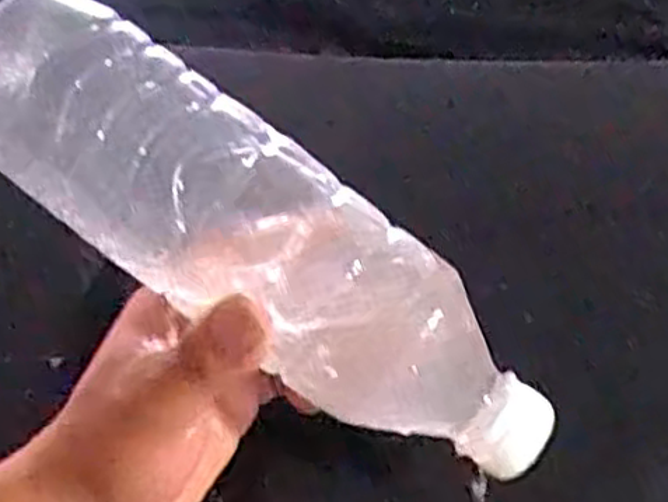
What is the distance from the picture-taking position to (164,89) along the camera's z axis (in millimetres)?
325

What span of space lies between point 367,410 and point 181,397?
63 mm

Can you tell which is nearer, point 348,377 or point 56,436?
point 348,377

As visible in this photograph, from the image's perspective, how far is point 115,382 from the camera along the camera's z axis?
34.7 cm

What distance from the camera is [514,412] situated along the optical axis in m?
0.332

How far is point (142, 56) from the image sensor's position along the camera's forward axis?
32.1cm

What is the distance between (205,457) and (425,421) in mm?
84

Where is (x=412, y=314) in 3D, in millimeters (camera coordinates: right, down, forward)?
(26, 21, 313)

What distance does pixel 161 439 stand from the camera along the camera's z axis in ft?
1.083

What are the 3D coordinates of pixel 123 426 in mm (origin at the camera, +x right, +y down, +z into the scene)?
(-72, 60, 334)

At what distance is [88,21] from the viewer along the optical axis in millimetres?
319

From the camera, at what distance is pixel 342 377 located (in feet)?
1.042

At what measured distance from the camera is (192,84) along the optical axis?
32.2 cm

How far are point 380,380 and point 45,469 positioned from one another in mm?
127

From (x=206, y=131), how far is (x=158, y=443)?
0.107 m

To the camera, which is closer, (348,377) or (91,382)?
(348,377)

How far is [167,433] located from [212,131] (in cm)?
10.3

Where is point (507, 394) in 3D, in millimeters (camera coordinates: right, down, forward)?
(61, 50, 337)

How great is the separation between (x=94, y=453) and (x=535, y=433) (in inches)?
6.04

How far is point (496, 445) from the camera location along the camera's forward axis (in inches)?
13.06
